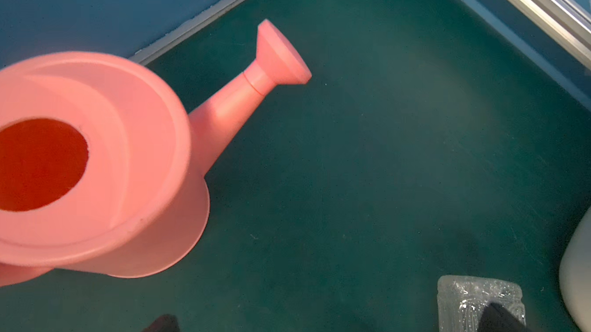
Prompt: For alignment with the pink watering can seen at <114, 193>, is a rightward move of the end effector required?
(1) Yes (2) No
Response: (2) No

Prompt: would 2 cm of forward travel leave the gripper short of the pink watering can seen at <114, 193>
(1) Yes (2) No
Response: (1) Yes

